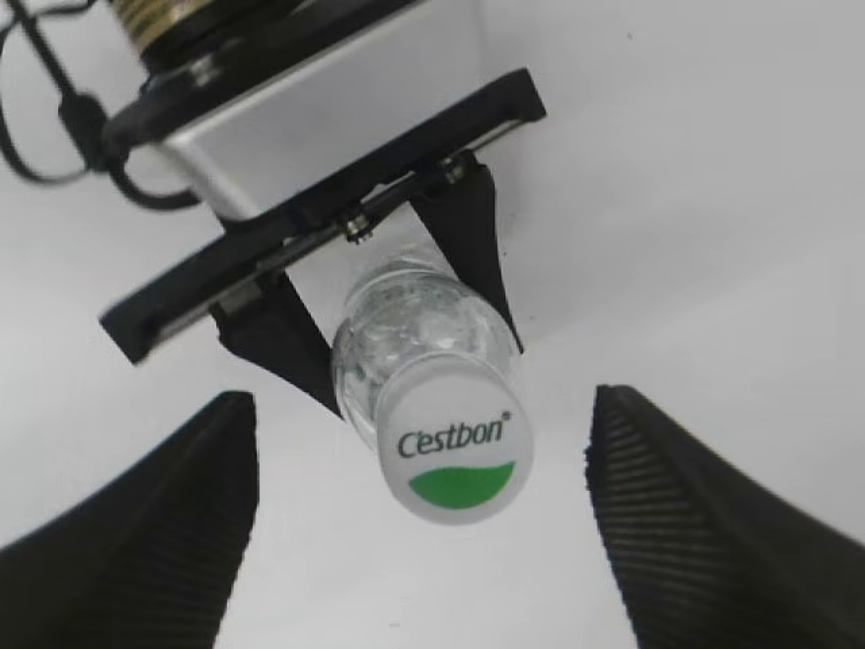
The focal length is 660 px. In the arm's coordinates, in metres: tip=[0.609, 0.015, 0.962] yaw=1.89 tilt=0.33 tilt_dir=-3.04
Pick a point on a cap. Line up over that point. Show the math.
Cap: pixel (458, 444)
Spot straight below the gripper: (424, 422)
Gap right in the image: about 0.007 m
Gap up in the image: about -0.004 m
Image right, in the arm's axes = (cos(yaw), sin(yaw)) = (cos(1.89), sin(1.89)) = (-0.314, 0.949)
Image up, in the arm's axes = (-sin(yaw), cos(yaw)) = (-0.949, -0.314)
Move = gap right * image right + gap up * image up = 0.007 * (-0.314, 0.949) + (-0.004) * (-0.949, -0.314) = (0.002, 0.008) m
Target = tip + move = (0.609, 0.015) + (0.002, 0.008) = (0.611, 0.023) m
Length of the move = sqrt(0.002^2 + 0.008^2) = 0.008 m
Lined up before the move (within 0.02 m)? 0.008 < 0.02, so yes
